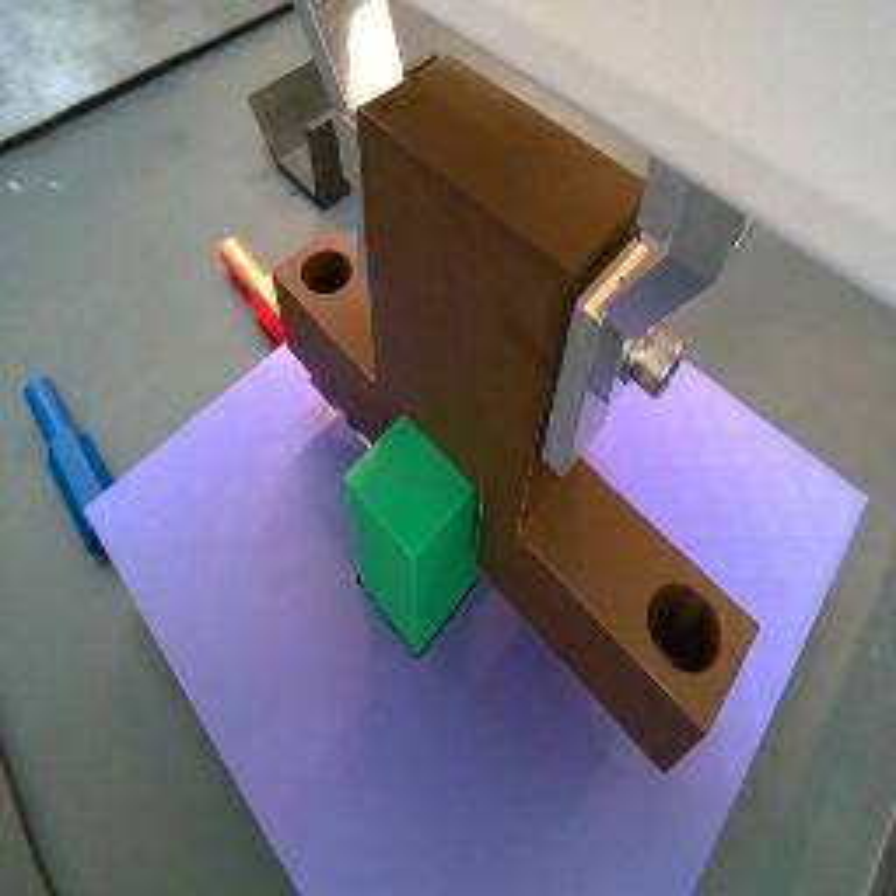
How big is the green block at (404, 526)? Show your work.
True size ≈ 5.5 cm
Edge pixels: (353, 471), (464, 592)
Apparent size = √((464 - 353)² + (592 - 471)²) = 164 px
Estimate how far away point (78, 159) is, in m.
0.438
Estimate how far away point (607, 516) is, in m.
0.163
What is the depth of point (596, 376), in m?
0.116
